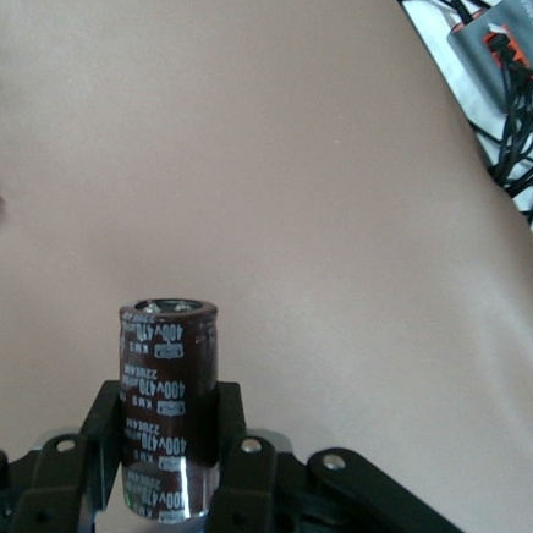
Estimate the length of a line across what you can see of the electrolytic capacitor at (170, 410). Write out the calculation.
Physical span ~ 2.8 cm
Opposite edges: (121, 411), (217, 410)
Apparent span = sqrt((217 - 121)**2 + (411 - 410)**2) = 96 px
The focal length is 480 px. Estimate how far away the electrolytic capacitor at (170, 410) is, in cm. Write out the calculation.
Distance from the camera = focal length * physical span / apparent span = 480 * 2.8 / 96 = 14.0 cm
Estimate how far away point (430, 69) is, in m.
0.43
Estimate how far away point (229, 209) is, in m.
0.43
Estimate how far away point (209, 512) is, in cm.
8.7
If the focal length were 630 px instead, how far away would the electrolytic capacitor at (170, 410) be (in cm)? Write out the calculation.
Distance from the camera = focal length * physical span / apparent span = 630 * 2.8 / 96 = 18.4 cm
